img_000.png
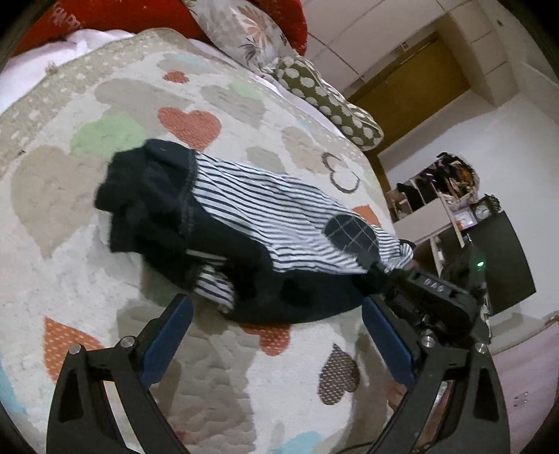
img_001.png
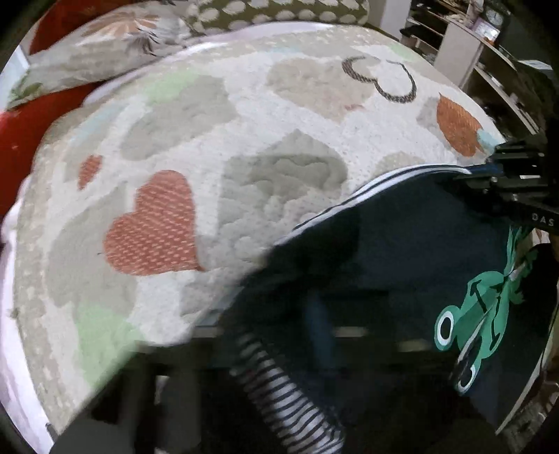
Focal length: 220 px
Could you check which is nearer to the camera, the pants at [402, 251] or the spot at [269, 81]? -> Should be the pants at [402, 251].
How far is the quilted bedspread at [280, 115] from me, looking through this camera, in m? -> Around 0.169 m.
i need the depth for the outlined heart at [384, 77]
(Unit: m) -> Depth: 0.193 m.
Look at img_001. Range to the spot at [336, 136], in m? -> About 0.160 m.
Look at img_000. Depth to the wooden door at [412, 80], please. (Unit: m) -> Close to 1.758 m.
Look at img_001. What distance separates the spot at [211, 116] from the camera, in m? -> Somewhere near 0.172 m.
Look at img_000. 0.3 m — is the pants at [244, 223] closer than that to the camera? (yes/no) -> Yes.
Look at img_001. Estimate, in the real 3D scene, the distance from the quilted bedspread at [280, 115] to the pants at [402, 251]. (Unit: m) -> approx 0.147 m
